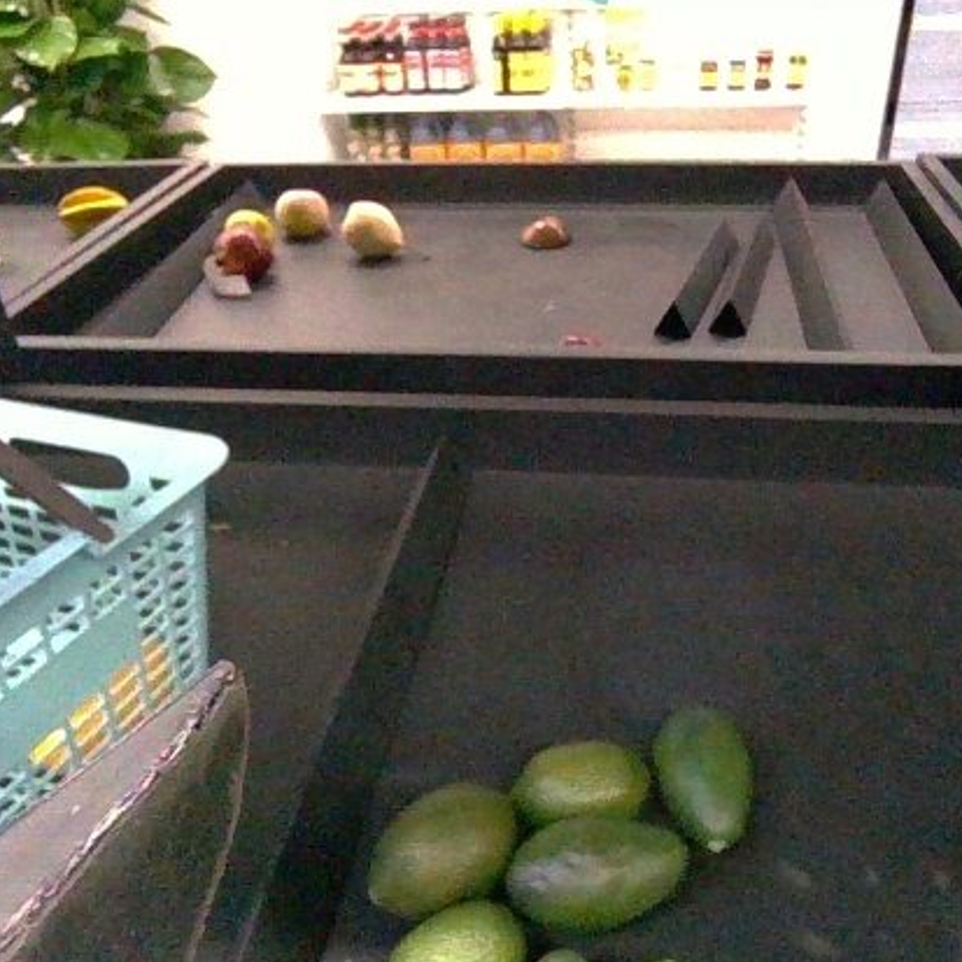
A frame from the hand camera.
What's the sideways correction so the jaws line up with the basket at pixel column 15, row 602? Roughly is fine.
Answer: The lateral move that lines the hand up with the basket at pixel column 15, row 602 is 259 mm to the left.
After a 100 mm push forward along its pointing axis, is the end effector still shy of the basket at pixel column 15, row 602? Reply YES or NO.
Answer: YES
